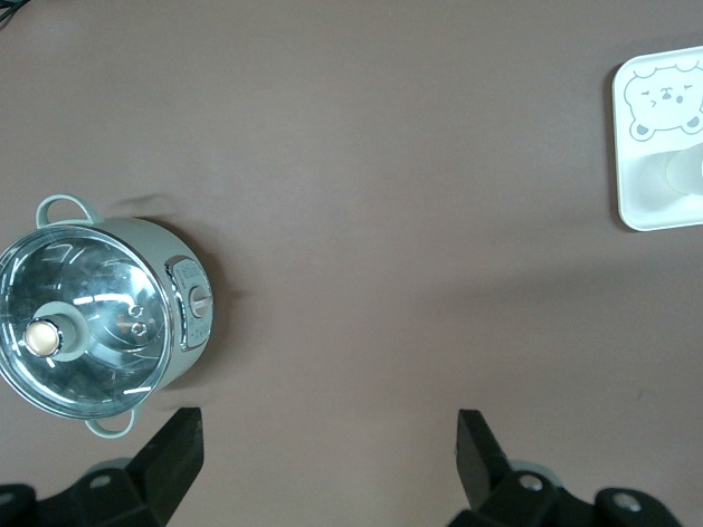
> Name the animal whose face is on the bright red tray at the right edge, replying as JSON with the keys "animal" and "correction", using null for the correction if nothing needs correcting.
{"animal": "bear", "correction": "The tray is white, not bright red."}
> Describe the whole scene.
A plain greyish-beige surface is seen from above, with a pale electric pot with a lid on the left and part of a white tray at the upper right. Two black gripper fingers reach in from the bottom edge, and most of the surface between the objects is empty.
> How far off is the surface at <456, 165> from whoever took this picture? Round it.
About 59 cm.
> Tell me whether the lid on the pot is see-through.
Yes, it is see-through.
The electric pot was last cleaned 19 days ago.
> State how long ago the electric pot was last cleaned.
19 days ago
> how far apart the pot at <97, 317> and the surface at <456, 165>
Round it.
About 53 cm.
